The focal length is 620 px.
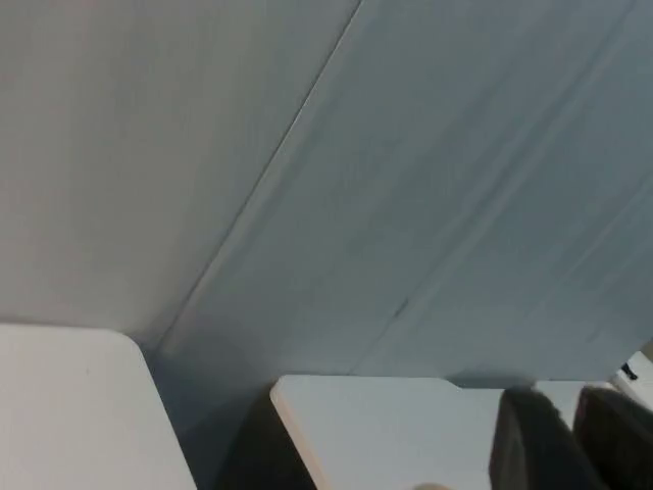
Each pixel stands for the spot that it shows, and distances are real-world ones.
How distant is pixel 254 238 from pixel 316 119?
157 mm

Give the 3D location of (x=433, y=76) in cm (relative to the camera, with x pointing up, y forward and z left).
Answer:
(21.2, 70.8, -12.2)

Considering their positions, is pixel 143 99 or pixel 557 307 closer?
pixel 143 99

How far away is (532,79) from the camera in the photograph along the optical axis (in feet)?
2.58

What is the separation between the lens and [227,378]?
85.8cm

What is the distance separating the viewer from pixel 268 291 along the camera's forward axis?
2.603ft

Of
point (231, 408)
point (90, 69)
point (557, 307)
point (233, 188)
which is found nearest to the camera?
point (90, 69)

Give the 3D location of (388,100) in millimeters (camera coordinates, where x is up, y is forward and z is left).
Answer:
(182, 699, -70)

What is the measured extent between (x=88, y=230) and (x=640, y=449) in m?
0.60

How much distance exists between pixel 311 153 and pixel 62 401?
0.36 meters

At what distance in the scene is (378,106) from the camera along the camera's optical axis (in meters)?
0.70

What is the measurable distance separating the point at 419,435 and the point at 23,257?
2.261ft

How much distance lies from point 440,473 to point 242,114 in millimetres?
662

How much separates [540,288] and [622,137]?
29.6 cm

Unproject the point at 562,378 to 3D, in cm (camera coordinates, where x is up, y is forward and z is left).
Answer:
(-26.7, 144.6, -54.7)

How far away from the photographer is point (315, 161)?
0.70 m

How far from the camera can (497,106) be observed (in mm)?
786

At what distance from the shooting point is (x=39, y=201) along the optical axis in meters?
0.58

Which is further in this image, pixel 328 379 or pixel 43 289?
pixel 328 379

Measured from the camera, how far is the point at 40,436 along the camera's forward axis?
0.58 m

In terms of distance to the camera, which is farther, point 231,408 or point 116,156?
point 231,408

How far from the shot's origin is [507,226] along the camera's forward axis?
95.6 cm

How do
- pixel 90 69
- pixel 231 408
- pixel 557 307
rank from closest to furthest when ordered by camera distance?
pixel 90 69, pixel 231 408, pixel 557 307
